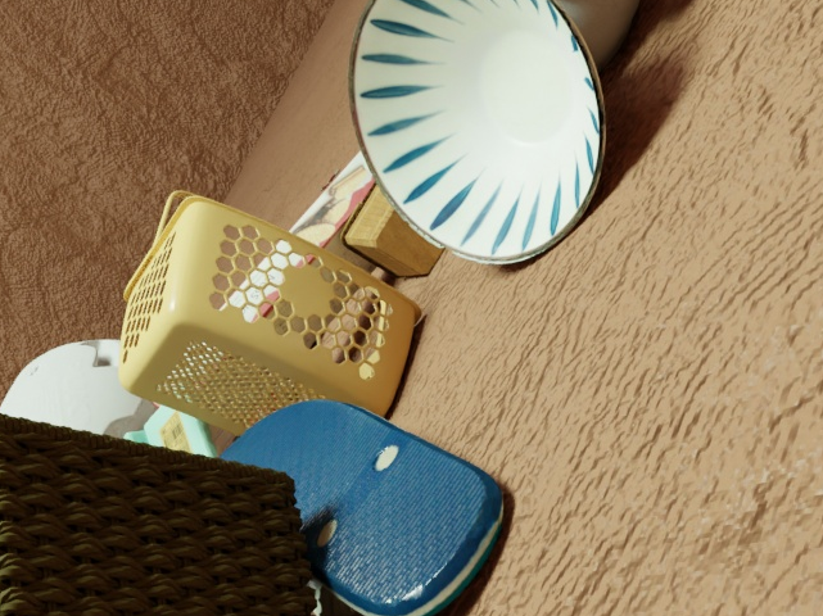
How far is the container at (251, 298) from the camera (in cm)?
81.5
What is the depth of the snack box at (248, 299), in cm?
92.5
